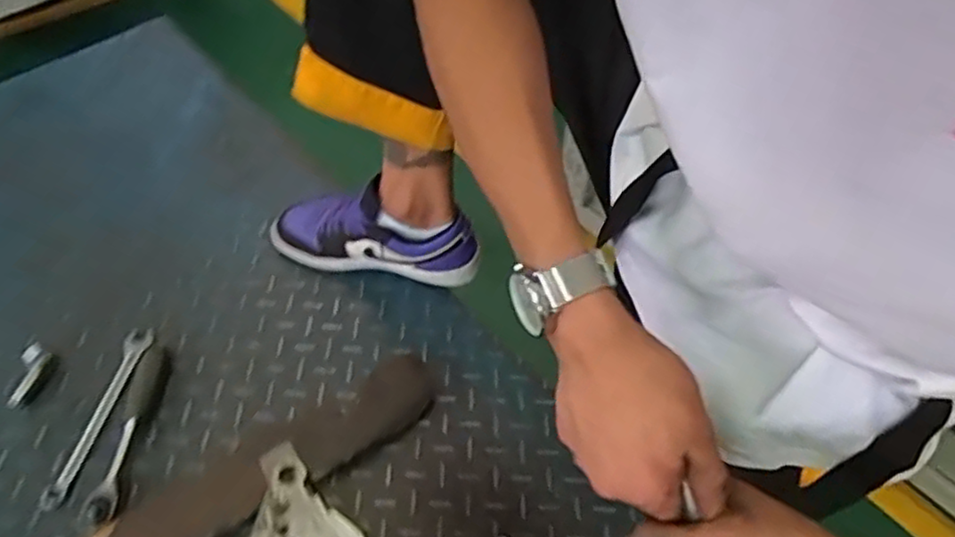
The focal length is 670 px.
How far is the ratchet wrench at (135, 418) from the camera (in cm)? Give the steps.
Opposite edges: (163, 345), (94, 526)
Actual span parallel to the image plane ~ 19.9 cm
Span in the image = sqrt((163 - 94)**2 + (526 - 345)**2) = 194 px
Depth = focal length * actual span / span in the image = 670 * 19.9 / 194 = 68.7 cm
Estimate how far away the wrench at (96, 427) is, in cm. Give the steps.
Opposite edges: (144, 330), (45, 510)
Actual span parallel to the image plane ~ 21.6 cm
Span in the image = sqrt((144 - 45)**2 + (510 - 330)**2) = 205 px
Depth = focal length * actual span / span in the image = 670 * 21.6 / 205 = 70.6 cm
